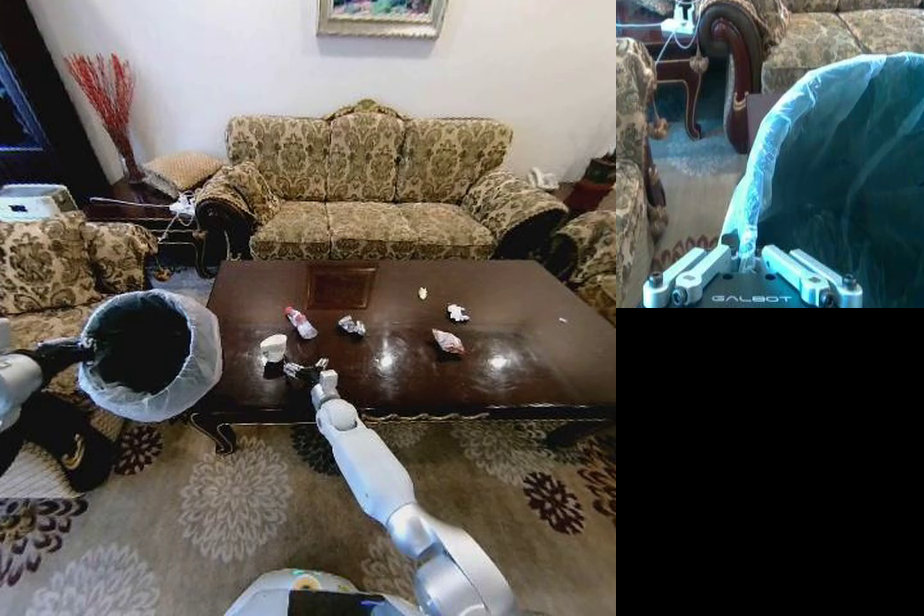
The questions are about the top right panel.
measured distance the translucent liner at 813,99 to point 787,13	62.6 inches
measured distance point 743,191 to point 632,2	77.1 inches
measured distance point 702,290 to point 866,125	6.7 inches
